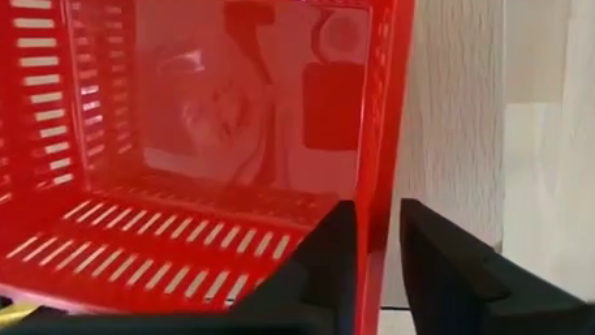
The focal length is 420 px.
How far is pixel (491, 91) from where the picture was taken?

Roughly 0.267 m.

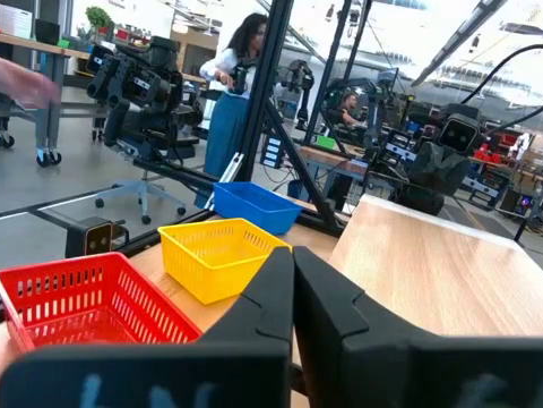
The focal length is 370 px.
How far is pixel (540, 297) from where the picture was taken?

Roughly 0.304 m.

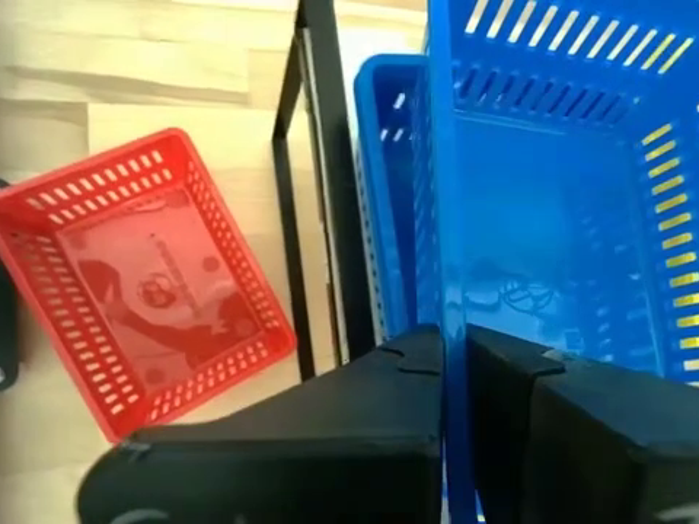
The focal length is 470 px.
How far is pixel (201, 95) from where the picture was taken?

Roughly 0.349 m.

